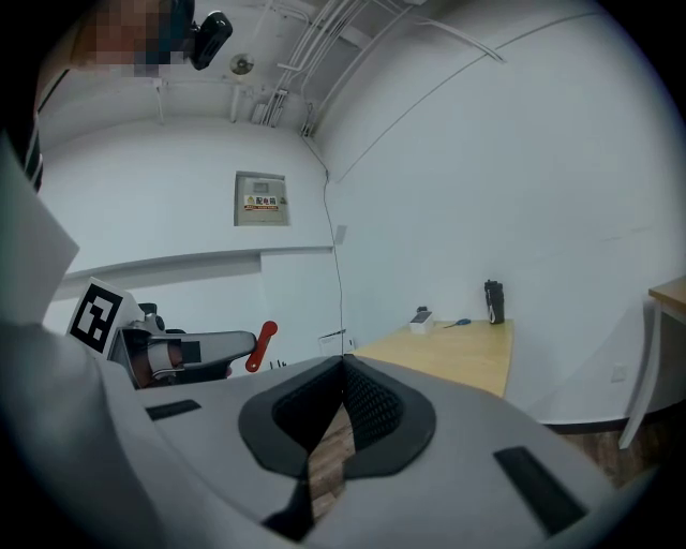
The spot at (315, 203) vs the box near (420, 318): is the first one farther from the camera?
yes
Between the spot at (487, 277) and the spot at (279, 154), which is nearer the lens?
the spot at (487, 277)
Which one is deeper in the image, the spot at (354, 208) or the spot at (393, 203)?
the spot at (354, 208)
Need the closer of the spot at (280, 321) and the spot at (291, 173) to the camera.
the spot at (280, 321)
